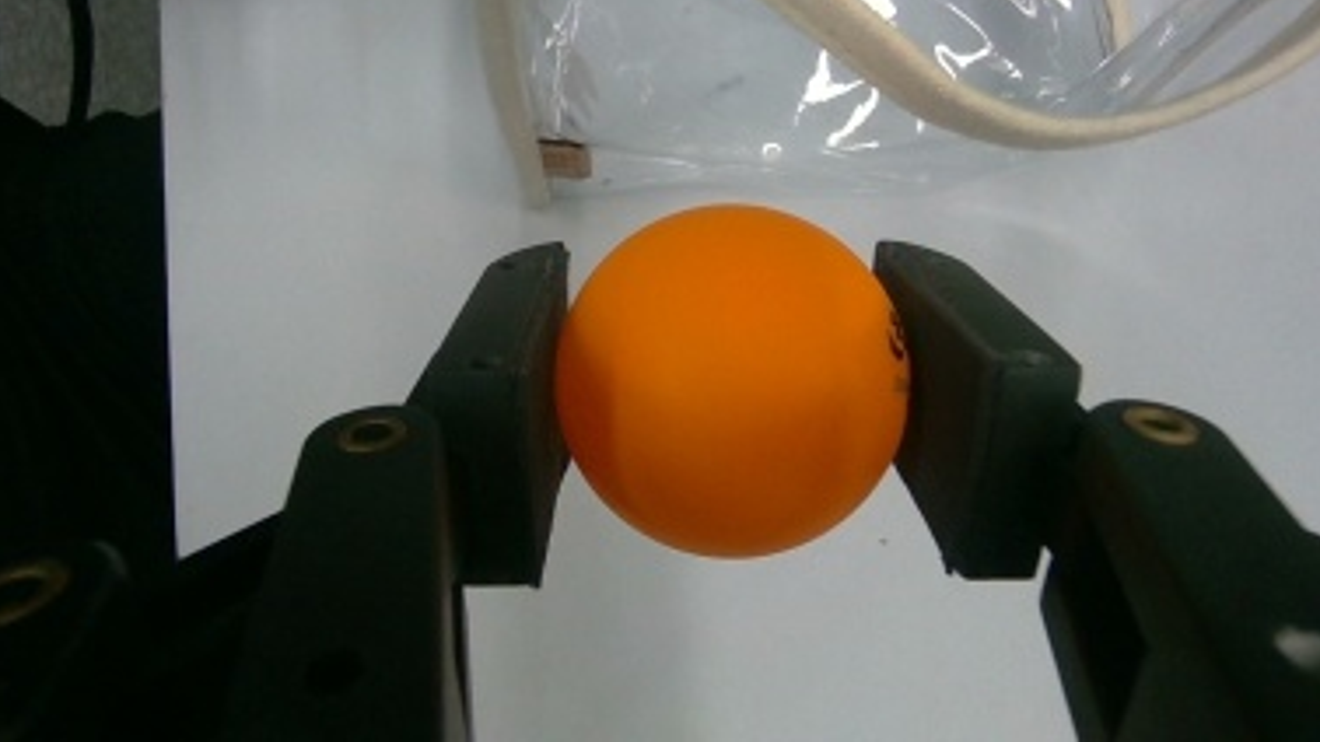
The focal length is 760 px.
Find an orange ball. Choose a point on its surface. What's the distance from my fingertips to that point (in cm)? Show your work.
Where the fingertips would meet: at (727, 366), depth ≈ 11.2 cm
Orange ball: at (733, 379), depth ≈ 8.5 cm
Ahead = object depth - fingertip depth = 8.5 - 11.2 = -2.7 cm
Right of the fingertips ≈ -0.1 cm
Down from the fingertips ≈ 0.0 cm
Distance = sqrt(ahead^2 + right^2 + down^2) = sqrt((-2.7)^2 + (-0.1)^2 + 0.0^2) = 2.7 cm
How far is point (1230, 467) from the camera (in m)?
0.07
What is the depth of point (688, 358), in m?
0.09
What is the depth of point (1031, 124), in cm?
10.4
